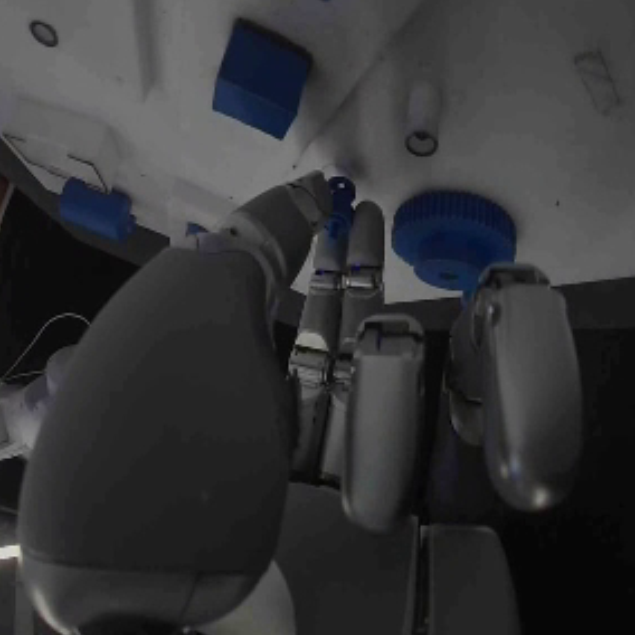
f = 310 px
**What is the depth value of the point at (421, 220)? Tell me briefly.**
Maybe 126 mm.

**Checking: how far is the point at (186, 193) from the point at (423, 229)? Answer in a sentence.**
I'd say 140 mm.

**Distance of the point at (423, 229) from the lens? Tell me briefly.**
Depth: 130 mm.

**How far off is the point at (59, 10) from whoever took this picture? Tell me briefly.**
Somewhere near 50 mm.

**Quick one: depth of the point at (394, 34)? Answer in a sentence.**
That's 58 mm.

**camera to the point at (119, 135) distance pls
Tell me briefly.**
Around 131 mm.

**Is the point at (186, 193) farther from the camera than the point at (238, 21), or is it the other way around? Tell me briefly.**
The point at (186, 193), I'd say.

